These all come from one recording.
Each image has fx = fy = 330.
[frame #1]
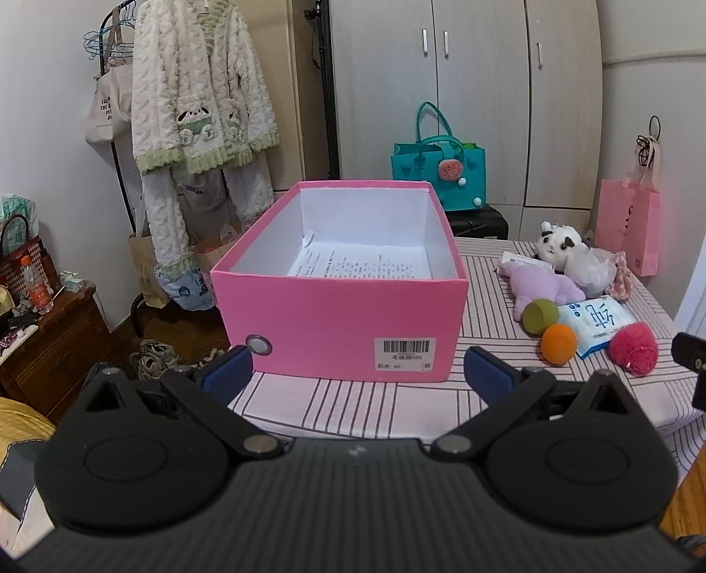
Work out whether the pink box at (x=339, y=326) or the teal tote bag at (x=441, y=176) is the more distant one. The teal tote bag, I'd say.
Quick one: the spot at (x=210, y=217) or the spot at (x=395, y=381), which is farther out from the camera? The spot at (x=210, y=217) is the farther one.
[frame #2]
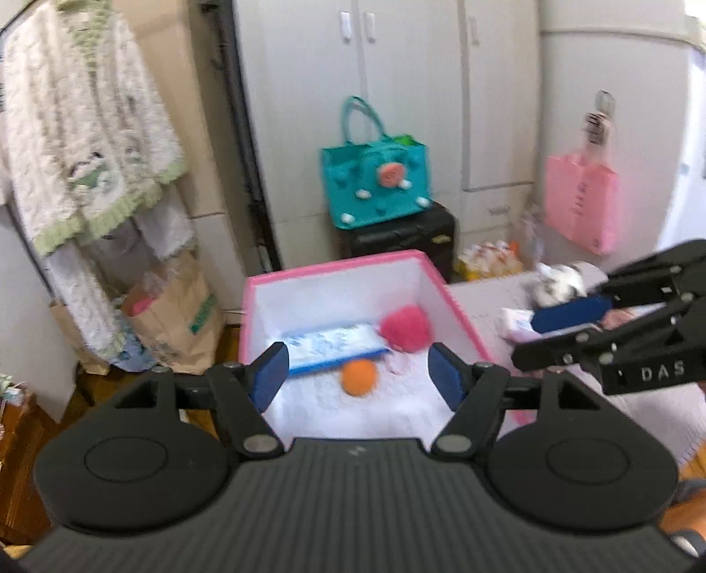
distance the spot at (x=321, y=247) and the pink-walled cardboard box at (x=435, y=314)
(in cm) The distance is about 83.1 cm.
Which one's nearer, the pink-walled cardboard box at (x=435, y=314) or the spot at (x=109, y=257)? The pink-walled cardboard box at (x=435, y=314) is in front.
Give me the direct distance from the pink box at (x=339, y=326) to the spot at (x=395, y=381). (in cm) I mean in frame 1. It comes to 8.0 cm.
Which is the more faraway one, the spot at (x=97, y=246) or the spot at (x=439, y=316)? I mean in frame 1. The spot at (x=97, y=246), by depth.
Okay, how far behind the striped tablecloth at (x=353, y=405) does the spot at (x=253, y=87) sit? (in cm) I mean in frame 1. My estimate is 72.0 cm.
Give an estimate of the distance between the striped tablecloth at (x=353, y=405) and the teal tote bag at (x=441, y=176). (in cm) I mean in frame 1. Roughly 82.4 cm.
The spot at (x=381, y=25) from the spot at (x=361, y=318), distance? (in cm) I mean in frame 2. I get 87.0 cm.
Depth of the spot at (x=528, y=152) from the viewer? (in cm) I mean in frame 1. The depth is 105.2 cm.
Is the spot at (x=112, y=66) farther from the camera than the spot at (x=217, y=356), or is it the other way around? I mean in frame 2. That would be the spot at (x=217, y=356).
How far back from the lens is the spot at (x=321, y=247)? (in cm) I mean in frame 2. The camera is 115.4 cm from the spot at (x=321, y=247).
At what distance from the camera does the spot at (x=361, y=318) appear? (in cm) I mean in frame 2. 42.3 cm, roughly.
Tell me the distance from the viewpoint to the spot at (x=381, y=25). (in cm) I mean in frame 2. Estimated at 77.5 cm.
